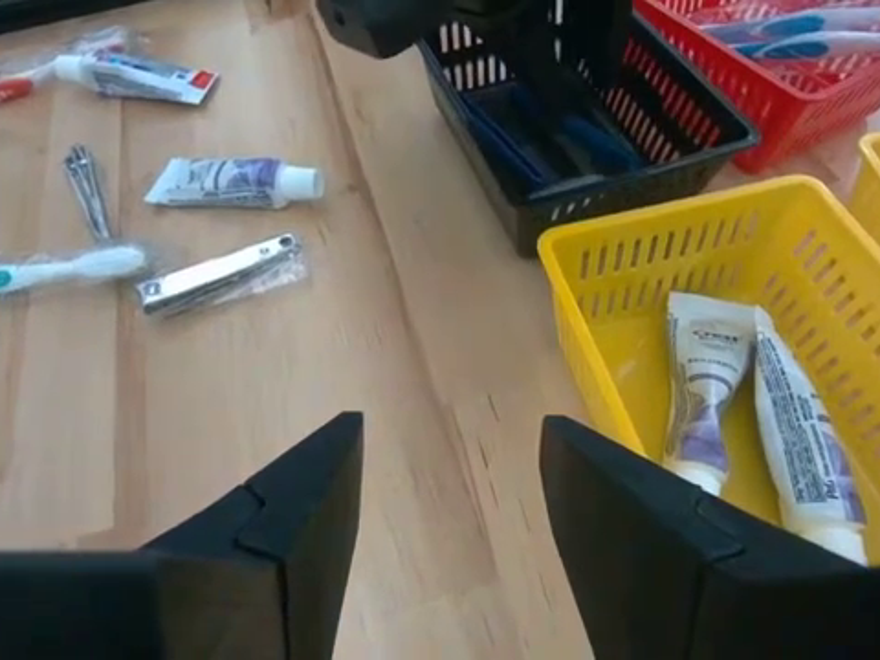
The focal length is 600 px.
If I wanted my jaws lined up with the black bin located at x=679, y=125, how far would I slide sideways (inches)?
4.7 in to the right
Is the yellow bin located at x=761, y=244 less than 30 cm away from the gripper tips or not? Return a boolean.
true
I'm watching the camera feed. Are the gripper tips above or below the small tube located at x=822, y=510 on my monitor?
above
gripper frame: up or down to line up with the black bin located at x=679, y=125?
up
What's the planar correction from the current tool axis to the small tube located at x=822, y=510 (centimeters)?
12.5 cm to the right, 6.6 cm down
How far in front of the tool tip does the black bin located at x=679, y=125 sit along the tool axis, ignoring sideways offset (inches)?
8.1 in
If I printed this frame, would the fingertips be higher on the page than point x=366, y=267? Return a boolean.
false
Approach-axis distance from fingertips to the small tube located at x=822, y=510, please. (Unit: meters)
0.064 m
